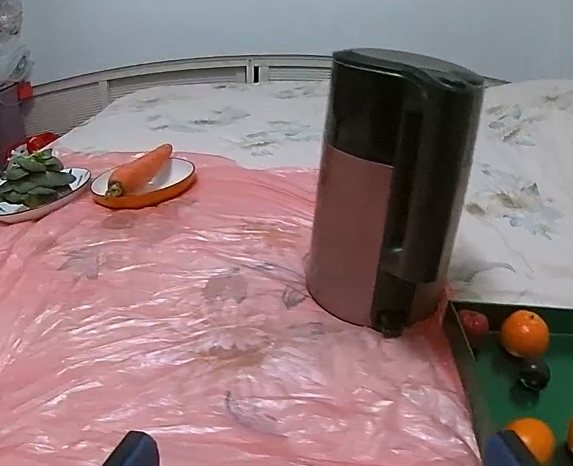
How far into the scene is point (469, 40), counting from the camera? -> 71.5 inches
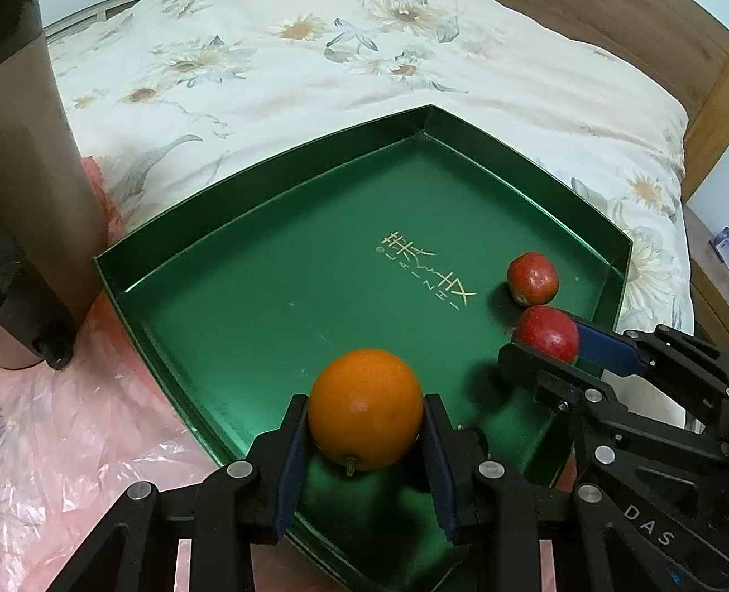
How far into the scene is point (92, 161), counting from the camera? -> 8.2 inches
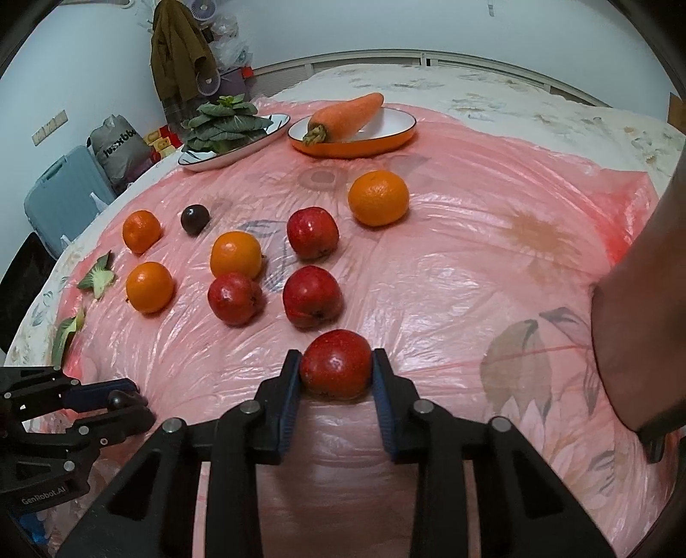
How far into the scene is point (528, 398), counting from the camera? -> 3.7 inches
